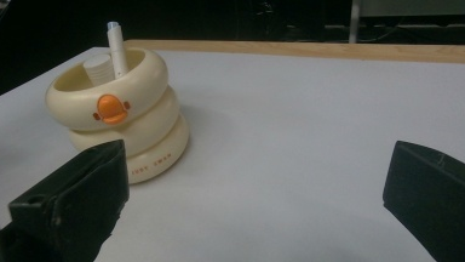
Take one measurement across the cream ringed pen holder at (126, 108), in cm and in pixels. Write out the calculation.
True size ≈ 9.3 cm
Opposite edges: (70, 137), (176, 99)
Size in pixels = √((176 - 70)² + (137 - 99)²) = 113 px
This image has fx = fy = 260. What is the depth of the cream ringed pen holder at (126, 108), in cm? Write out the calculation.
Depth = focal length × true size / size in pixels = 260 × 9.3 / 113 = 21.4 cm
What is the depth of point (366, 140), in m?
0.235
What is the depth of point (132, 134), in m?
0.210
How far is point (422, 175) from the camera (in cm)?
6.9
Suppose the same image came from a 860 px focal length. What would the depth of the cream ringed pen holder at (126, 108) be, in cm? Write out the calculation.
Depth = focal length × true size / size in pixels = 860 × 9.3 / 113 = 70.8 cm
